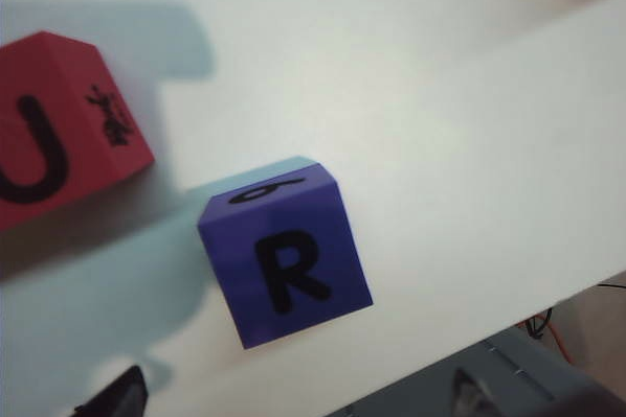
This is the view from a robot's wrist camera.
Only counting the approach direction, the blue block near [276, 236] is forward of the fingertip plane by 3 in.
